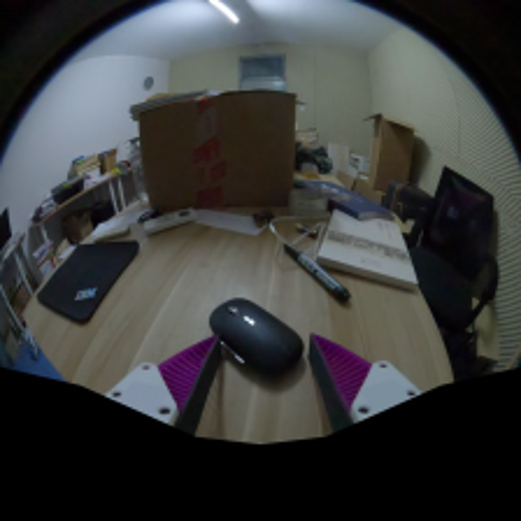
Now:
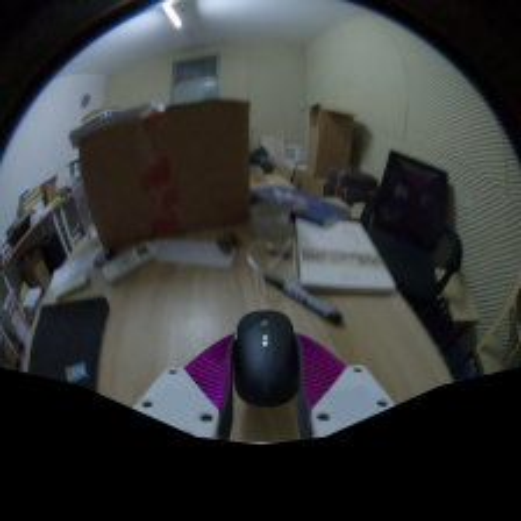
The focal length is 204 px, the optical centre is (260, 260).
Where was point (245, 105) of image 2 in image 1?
[291, 97]
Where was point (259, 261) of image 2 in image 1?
[284, 235]
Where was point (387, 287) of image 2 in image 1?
[408, 281]
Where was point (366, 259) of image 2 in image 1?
[393, 252]
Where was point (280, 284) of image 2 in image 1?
[295, 254]
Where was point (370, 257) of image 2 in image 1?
[399, 252]
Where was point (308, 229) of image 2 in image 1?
[342, 218]
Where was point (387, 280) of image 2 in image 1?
[410, 276]
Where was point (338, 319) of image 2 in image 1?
[344, 297]
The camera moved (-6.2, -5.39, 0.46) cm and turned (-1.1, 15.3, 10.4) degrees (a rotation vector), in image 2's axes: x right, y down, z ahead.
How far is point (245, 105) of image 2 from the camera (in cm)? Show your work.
In image 1: (291, 97)
Lens distortion: too large to triangulate
Estimated depth ≈ 34.0 cm
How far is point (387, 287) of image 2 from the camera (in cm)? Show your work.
In image 1: (408, 281)
Lens distortion: too large to triangulate
Estimated depth ≈ 29.6 cm
